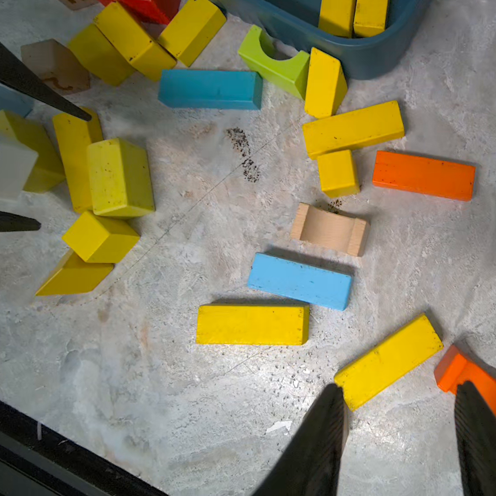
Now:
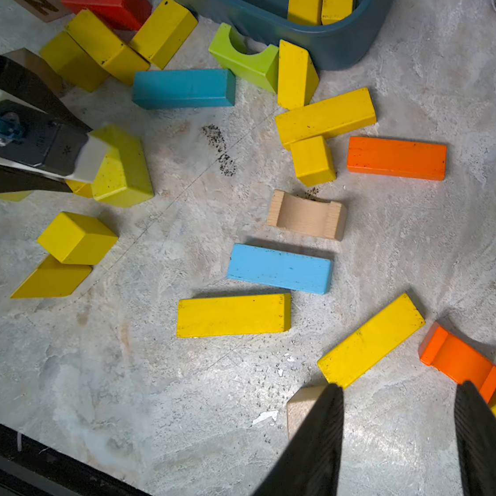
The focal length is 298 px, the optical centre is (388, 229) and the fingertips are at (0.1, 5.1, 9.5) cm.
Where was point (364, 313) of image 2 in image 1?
[381, 331]
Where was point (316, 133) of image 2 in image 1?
[343, 145]
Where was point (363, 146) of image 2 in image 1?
[390, 162]
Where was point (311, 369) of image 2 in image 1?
[326, 383]
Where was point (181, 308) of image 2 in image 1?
[201, 313]
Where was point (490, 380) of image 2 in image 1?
out of view
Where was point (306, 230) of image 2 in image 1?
[328, 244]
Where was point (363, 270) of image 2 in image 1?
[383, 287]
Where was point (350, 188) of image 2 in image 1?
[374, 202]
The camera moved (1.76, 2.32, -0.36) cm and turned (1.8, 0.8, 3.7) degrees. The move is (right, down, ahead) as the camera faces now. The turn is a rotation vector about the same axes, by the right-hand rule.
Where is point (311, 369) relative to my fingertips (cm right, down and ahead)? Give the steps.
Same point in image 1: (326, 383)
Lens distortion: small
With the camera's turn undone = (326, 383) rotated by (-1.8, -0.8, -3.7) degrees = (331, 399)
Shift in y = 399 - 369 = 30 px
Pixels from centre = 399 - 229 = 170 px
Depth = (focal length * move down - pixels from centre * move ahead) / shift = (298 * 2.32 - 170 * (-0.36)) / 30 = (691.36 - (-61.2)) / 30 = 752.56 / 30 = 25.1 cm
Right of the camera: about -6.5 cm
Down from the camera: about 11.1 cm
Offset = (right, down, depth) - fingertips = (-6.5, 11.1, 25.1) - (0.1, 5.1, 9.5) = (-6.6, 6.0, 15.6) cm
Between the fingers? no
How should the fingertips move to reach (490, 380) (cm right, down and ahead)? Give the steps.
Same point in image 1: out of view, so can't triangulate
Depth: about 23.2 cm
Right of the camera: about 7.9 cm
Down from the camera: about 11.0 cm
Offset = (right, down, depth) - fingertips = (7.9, 11.0, 23.2) - (0.1, 5.1, 9.5) = (7.8, 5.9, 13.7) cm
Between the fingers? no
